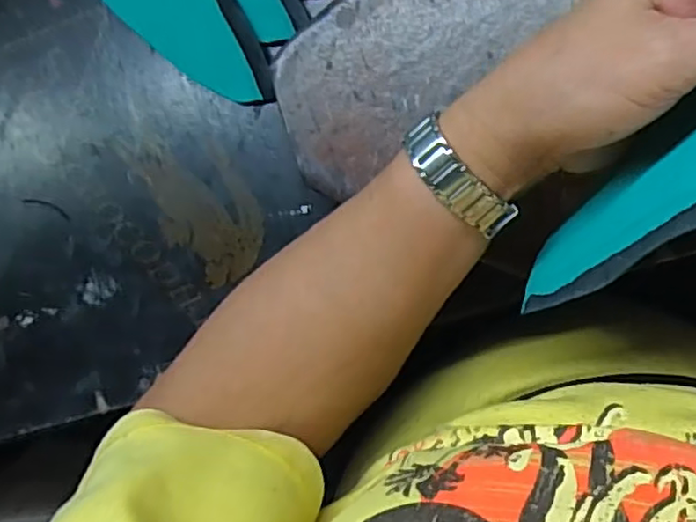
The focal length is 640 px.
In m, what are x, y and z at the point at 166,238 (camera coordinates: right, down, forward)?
(-0.093, -0.013, 0.370)

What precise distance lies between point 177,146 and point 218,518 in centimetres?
20.5

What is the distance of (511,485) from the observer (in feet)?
0.674

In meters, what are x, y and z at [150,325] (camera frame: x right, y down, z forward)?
(-0.102, 0.034, 0.376)

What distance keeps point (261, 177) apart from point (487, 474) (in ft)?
0.665

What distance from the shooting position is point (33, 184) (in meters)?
0.391

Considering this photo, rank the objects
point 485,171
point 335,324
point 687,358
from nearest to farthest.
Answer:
point 485,171, point 335,324, point 687,358

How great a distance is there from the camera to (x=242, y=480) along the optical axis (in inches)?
9.87

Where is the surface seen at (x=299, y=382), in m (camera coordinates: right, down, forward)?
(-0.018, 0.050, 0.276)

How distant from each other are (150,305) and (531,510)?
24.8cm

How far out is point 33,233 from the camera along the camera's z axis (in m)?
0.394

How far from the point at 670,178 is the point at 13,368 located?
1.197 ft

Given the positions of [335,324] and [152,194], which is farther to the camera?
[152,194]

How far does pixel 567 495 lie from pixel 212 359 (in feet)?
0.524

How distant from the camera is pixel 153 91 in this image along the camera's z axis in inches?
14.55

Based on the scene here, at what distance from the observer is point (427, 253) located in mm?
252

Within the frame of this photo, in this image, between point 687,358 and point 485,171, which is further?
point 687,358

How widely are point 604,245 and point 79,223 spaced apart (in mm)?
286

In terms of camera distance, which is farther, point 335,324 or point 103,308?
point 103,308

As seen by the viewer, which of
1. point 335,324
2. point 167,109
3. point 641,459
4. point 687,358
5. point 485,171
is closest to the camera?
point 641,459

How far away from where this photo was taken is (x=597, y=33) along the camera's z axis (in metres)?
0.197

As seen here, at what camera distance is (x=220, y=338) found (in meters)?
0.290

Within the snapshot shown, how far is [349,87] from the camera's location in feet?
1.042
